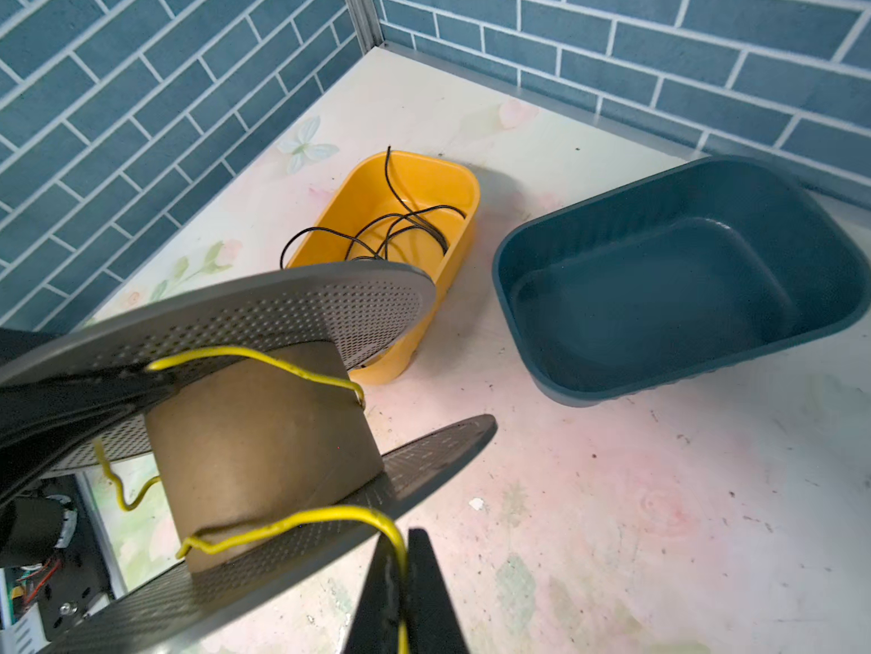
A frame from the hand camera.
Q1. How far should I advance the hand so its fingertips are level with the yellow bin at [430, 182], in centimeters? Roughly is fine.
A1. About 41 centimeters, forward only.

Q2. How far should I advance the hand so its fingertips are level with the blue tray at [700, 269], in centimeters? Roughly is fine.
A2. About 28 centimeters, forward only.

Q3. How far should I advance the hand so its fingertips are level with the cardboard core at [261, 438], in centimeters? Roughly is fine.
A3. About 4 centimeters, forward only.

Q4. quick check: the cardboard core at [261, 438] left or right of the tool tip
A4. For the cardboard core at [261, 438], it's left.

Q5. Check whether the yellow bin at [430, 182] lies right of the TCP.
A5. yes

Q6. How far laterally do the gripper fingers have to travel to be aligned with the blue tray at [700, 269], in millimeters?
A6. Best guess: 285 millimeters right.

